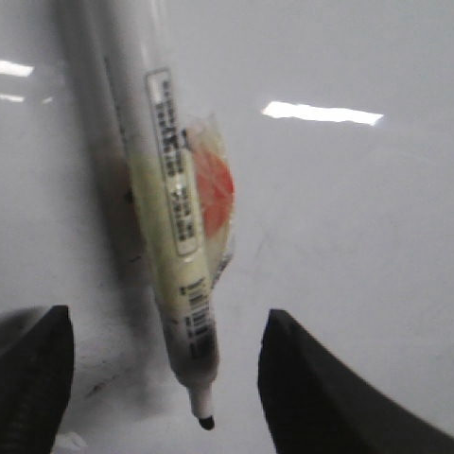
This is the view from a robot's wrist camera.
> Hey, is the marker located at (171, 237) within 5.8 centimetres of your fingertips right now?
yes
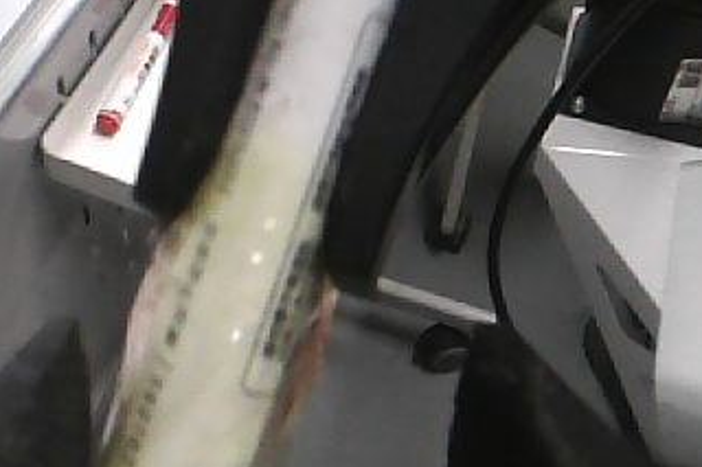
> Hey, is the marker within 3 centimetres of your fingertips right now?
yes
